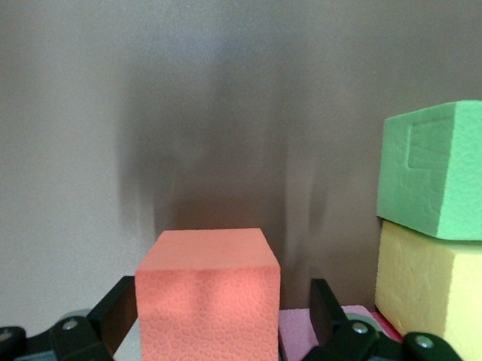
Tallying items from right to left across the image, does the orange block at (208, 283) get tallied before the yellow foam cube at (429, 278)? no
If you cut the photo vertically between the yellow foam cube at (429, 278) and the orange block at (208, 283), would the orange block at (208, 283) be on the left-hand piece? yes
